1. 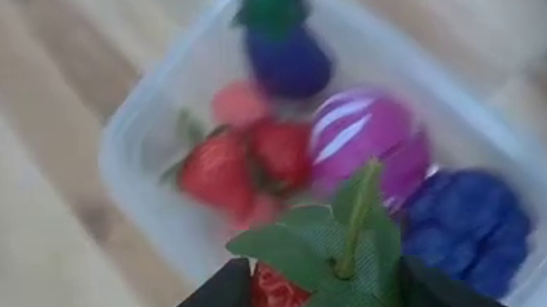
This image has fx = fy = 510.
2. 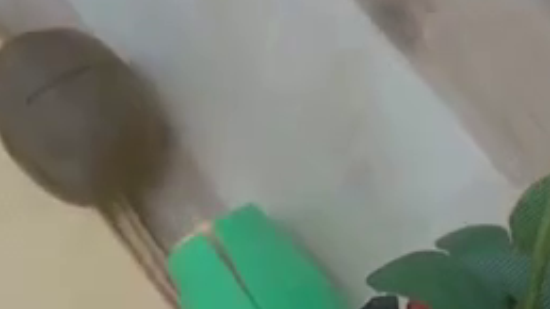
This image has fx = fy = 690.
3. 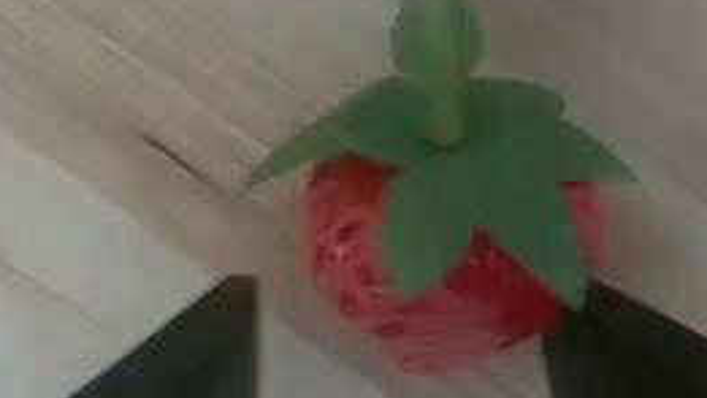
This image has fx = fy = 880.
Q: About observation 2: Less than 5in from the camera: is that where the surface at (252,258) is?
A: No.
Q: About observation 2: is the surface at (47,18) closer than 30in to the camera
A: Yes.
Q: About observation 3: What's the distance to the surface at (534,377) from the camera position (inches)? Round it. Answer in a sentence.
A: It's roughly 5in from the lens.
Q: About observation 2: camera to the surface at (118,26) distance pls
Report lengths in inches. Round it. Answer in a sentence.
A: I'd estimate 12in.
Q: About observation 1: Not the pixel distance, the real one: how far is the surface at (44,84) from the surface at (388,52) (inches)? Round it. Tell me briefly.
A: ~8in
